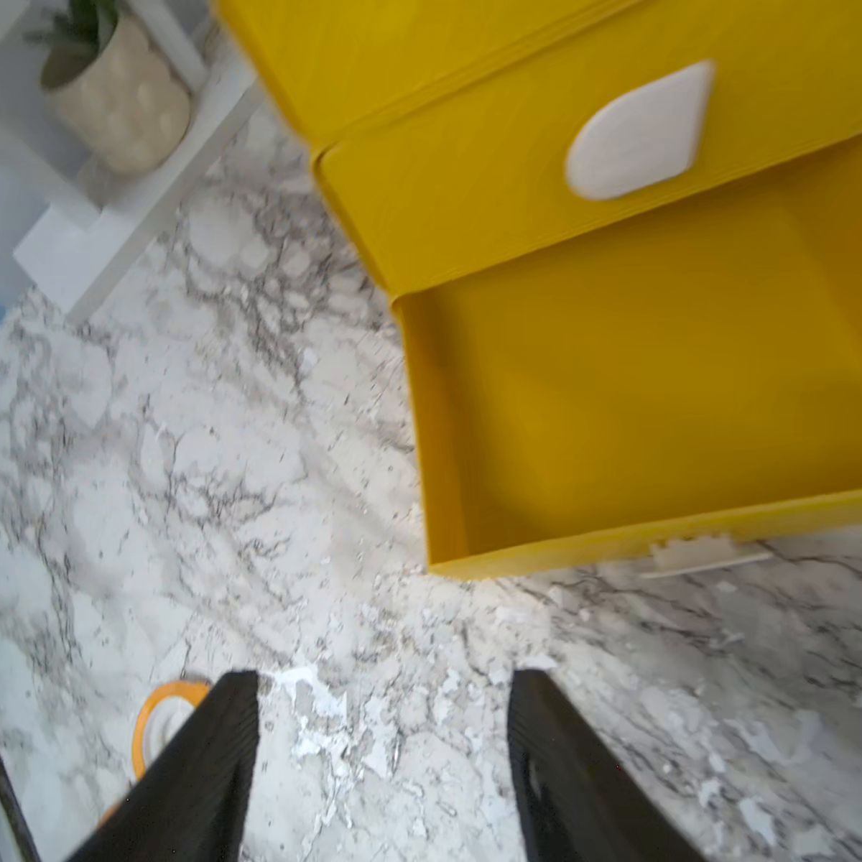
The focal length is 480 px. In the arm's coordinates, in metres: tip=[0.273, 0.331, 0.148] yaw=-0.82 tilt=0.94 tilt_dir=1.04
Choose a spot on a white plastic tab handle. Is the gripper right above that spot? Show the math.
White plastic tab handle: at (636, 145)
Going straight down, the gripper lands at: (486, 680)
Error right in the picture ≈ 0.076 m
Error up in the picture ≈ 0.141 m
Picture right, in the arm's axes = (cos(yaw), sin(yaw)) = (cos(-0.82), sin(-0.82)) = (0.682, -0.731)
Picture up, in the arm's axes = (-sin(yaw), cos(yaw)) = (0.731, 0.682)
Move = error right × picture right + error up × picture up = 0.076 × (0.682, -0.731) + 0.141 × (0.731, 0.682) = (0.155, 0.041) m
Target = tip + move = (0.273, 0.331) + (0.155, 0.041) = (0.428, 0.372) m
Distance to move = √(0.155² + 0.041²) = 0.160 m
Lined up (within 0.02 m)? 0.160 ≥ 0.02, so no
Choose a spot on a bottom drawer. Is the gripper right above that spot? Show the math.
Bottom drawer: at (751, 366)
Going straight down, the gripper lands at: (486, 680)
Error right in the picture ≈ 0.127 m
Error up in the picture ≈ 0.120 m
Picture right, in the arm's axes = (cos(yaw), sin(yaw)) = (cos(-0.82), sin(-0.82)) = (0.682, -0.731)
Picture up, in the arm's axes = (-sin(yaw), cos(yaw)) = (0.731, 0.682)
Move = error right × picture right + error up × picture up = 0.127 × (0.682, -0.731) + 0.120 × (0.731, 0.682) = (0.174, -0.011) m
Target = tip + move = (0.273, 0.331) + (0.174, -0.011) = (0.447, 0.320) m
Distance to move = √(0.174² + (-0.011)²) = 0.174 m
Lined up (within 0.02 m)? 0.174 ≥ 0.02, so no
